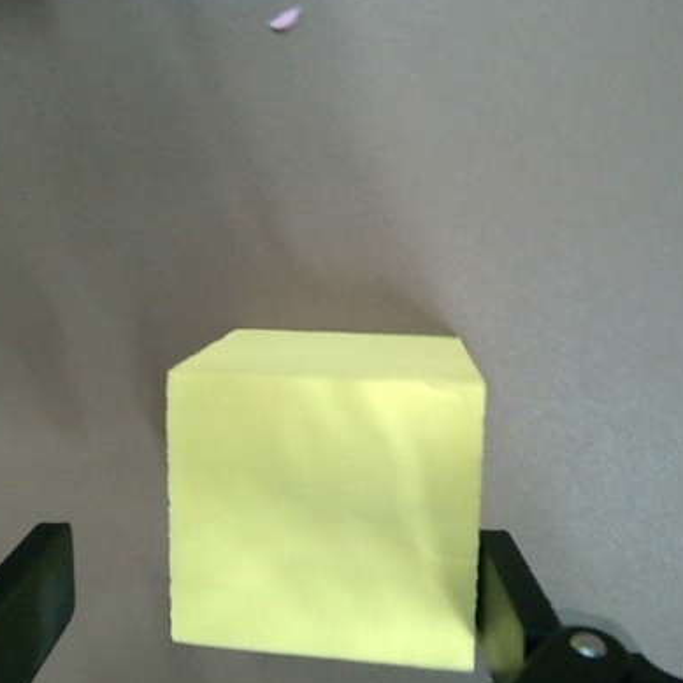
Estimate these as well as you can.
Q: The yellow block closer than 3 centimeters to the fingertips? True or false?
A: false
